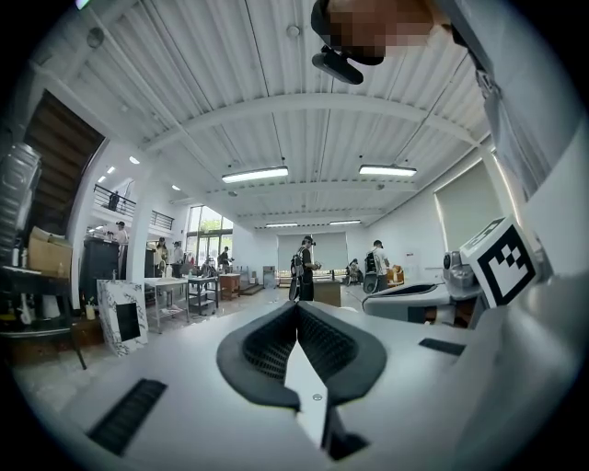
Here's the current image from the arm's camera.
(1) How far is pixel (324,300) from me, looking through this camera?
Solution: 2.23m
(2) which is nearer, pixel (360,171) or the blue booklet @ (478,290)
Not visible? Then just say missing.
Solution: missing
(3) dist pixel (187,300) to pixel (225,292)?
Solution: 1.75m
